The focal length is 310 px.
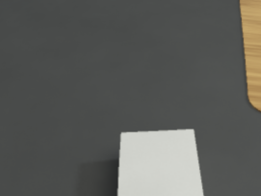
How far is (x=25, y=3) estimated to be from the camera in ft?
1.000

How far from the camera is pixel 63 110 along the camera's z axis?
0.178 metres

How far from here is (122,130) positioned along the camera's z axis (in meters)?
0.162

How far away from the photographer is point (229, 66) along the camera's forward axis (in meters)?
0.194

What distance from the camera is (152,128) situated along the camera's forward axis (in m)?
0.161

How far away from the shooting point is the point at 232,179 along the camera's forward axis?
5.19 inches

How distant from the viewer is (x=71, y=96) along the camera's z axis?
0.187 metres

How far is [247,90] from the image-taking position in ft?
0.567

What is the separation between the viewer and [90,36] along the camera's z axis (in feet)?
0.781
